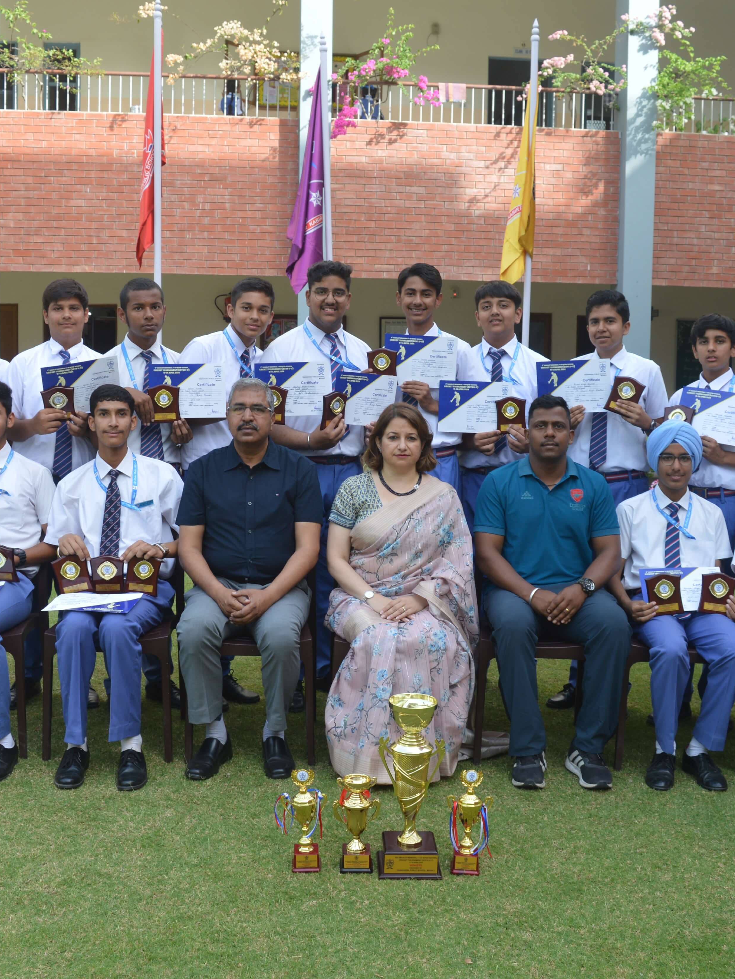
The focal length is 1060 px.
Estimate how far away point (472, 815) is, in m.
3.500
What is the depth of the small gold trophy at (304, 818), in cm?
348.2
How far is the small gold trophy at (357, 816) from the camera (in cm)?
343.8
